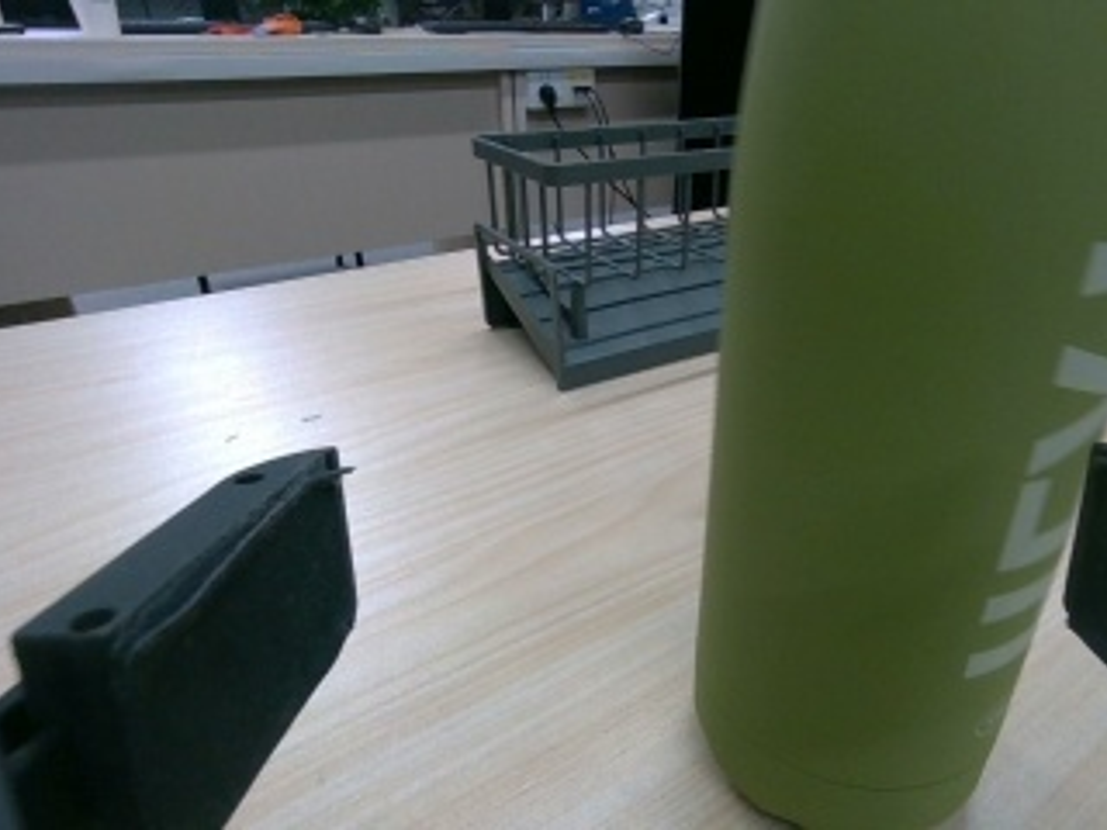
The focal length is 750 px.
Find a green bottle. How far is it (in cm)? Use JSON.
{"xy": [963, 146], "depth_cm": 9.3}
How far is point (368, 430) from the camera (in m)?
0.322
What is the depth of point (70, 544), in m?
0.247
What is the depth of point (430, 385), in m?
0.362
